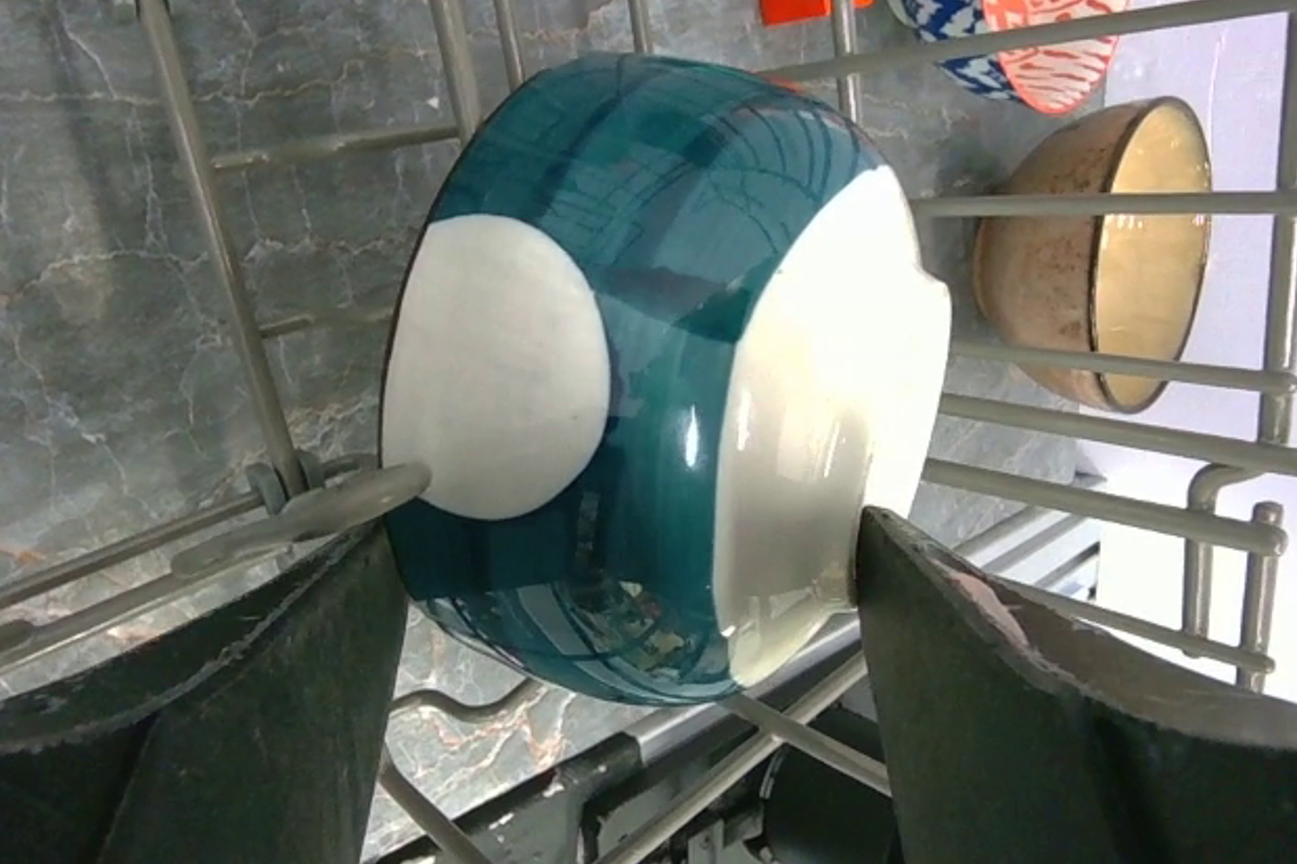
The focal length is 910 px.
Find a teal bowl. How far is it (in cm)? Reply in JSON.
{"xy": [668, 346], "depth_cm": 11.2}
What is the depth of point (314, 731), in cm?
10.3
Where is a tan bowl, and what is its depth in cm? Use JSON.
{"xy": [1086, 281], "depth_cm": 33.4}
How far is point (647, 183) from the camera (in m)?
0.119
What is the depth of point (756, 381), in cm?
11.4
